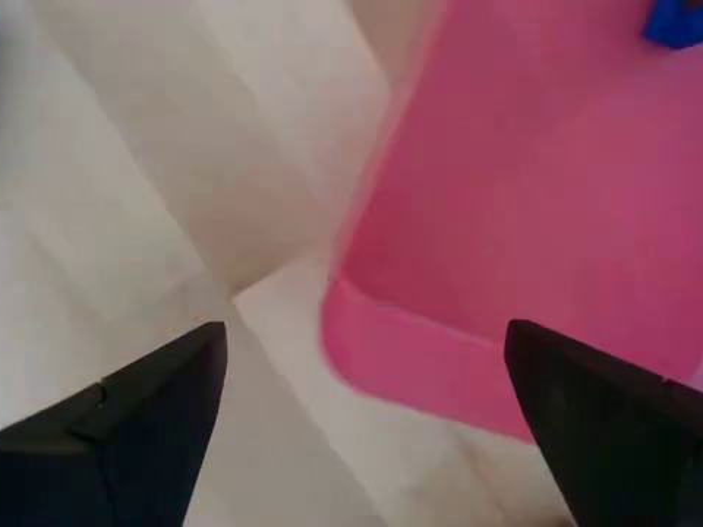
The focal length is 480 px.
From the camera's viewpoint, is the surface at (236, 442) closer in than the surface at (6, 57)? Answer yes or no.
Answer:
no
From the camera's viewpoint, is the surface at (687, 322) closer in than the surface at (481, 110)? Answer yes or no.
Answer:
no
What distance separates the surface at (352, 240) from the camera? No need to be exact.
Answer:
around 183 millimeters
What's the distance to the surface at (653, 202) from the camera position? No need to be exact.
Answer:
around 195 millimeters
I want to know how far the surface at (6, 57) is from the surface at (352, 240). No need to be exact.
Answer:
around 136 millimeters
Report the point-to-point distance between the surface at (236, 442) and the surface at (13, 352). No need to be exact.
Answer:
around 94 millimeters
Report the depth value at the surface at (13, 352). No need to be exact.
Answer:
around 176 millimeters
